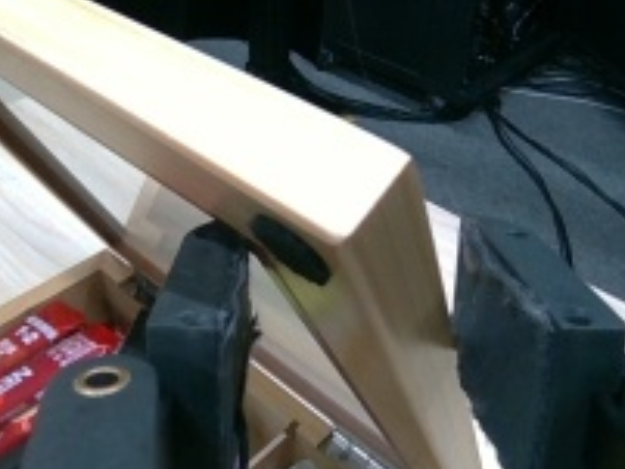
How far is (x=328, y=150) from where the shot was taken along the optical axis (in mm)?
73

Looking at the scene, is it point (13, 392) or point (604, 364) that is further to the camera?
point (13, 392)

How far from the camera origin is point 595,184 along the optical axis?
1.706 meters

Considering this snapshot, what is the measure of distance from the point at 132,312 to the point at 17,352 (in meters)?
0.062

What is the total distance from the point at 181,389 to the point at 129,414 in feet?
0.035

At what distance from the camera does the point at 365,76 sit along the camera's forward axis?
1949mm

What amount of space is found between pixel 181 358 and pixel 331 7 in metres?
1.905

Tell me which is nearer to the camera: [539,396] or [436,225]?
[539,396]

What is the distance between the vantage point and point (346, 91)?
6.383 ft

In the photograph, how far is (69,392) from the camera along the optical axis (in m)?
0.066

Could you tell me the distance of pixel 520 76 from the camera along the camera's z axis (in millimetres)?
2088

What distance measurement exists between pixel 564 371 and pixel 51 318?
0.964 feet

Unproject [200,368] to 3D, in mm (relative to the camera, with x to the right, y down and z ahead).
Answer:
(-12, 14, 71)

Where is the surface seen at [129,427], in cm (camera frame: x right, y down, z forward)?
(-1.6, 1.7, 6.0)

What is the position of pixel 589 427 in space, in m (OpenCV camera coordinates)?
(0.030, 0.021, 0.075)

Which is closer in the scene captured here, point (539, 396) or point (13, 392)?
point (539, 396)

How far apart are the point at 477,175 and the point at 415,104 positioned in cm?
32.5

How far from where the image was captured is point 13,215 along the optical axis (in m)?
0.498

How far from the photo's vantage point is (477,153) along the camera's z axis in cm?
178.7

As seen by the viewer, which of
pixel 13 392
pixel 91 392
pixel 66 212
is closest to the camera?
pixel 91 392

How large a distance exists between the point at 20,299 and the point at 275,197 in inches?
11.74

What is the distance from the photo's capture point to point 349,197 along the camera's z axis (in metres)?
0.069

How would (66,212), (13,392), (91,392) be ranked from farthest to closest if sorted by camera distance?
(66,212) → (13,392) → (91,392)
